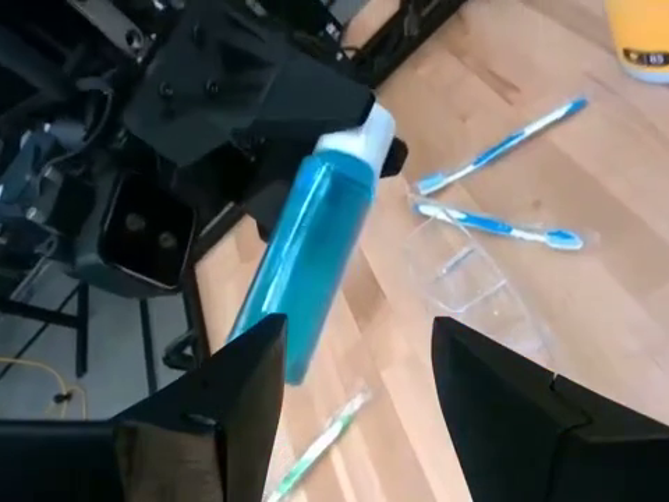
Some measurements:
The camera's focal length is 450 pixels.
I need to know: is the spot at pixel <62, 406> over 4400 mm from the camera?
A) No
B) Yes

A) No

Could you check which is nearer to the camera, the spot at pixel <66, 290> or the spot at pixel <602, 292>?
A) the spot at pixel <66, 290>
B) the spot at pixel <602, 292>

B) the spot at pixel <602, 292>

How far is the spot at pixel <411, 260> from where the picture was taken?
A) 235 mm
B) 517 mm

B) 517 mm

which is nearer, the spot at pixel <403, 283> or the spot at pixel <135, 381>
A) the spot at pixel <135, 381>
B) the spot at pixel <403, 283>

B) the spot at pixel <403, 283>

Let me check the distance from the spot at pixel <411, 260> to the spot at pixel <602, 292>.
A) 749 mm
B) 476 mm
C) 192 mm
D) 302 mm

C) 192 mm

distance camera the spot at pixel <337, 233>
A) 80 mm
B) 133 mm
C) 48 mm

B) 133 mm

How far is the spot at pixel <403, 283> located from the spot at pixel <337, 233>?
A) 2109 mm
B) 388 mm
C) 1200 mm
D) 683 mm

B) 388 mm

